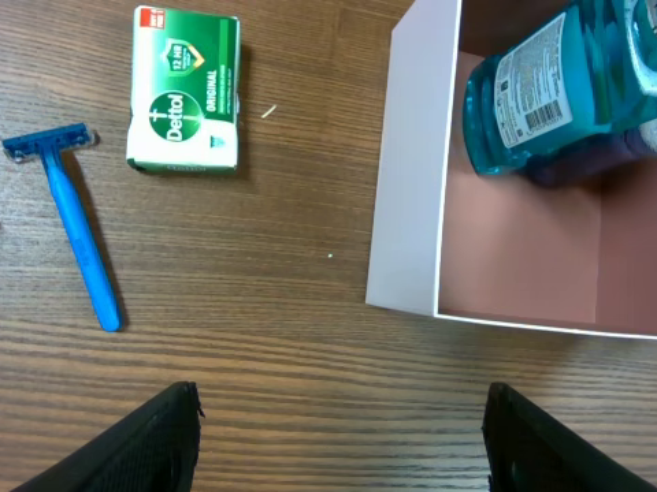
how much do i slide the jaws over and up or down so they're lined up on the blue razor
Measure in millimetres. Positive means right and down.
-157, -19
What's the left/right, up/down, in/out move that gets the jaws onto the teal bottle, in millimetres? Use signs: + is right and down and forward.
118, -49, 162
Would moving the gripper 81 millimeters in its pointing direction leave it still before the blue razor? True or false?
True
